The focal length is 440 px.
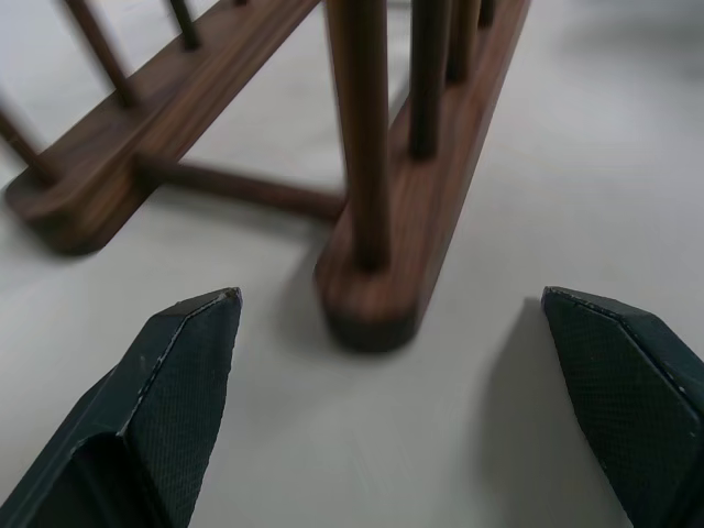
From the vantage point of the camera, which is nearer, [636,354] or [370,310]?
[636,354]

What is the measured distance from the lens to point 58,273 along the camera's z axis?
0.400ft

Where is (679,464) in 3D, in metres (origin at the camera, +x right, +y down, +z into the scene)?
(0.045, 0.027, 0.060)

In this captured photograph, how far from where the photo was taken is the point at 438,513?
7.9 cm

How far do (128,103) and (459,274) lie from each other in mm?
122

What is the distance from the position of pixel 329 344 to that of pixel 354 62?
0.202ft

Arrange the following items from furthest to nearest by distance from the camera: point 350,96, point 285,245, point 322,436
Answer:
point 285,245 → point 322,436 → point 350,96

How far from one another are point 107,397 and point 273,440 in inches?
1.47

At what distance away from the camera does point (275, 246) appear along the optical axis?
119 mm

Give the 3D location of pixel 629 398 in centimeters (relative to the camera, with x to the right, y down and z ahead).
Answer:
(4.4, 2.1, 6.9)

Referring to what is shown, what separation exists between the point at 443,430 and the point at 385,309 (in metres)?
0.027

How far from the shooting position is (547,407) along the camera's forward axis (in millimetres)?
90

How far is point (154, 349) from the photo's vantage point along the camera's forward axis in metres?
0.068

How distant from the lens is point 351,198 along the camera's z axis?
8.2cm

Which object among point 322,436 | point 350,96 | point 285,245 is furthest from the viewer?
point 285,245

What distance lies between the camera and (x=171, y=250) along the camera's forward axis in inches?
4.86

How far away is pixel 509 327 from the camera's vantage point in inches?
3.98

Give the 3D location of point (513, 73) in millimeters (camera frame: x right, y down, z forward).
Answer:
(60, -74, 164)

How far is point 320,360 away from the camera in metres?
0.099

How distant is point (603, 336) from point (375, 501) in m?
0.051

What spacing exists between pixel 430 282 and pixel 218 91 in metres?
0.116

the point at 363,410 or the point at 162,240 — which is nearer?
the point at 363,410

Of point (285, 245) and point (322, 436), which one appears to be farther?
point (285, 245)
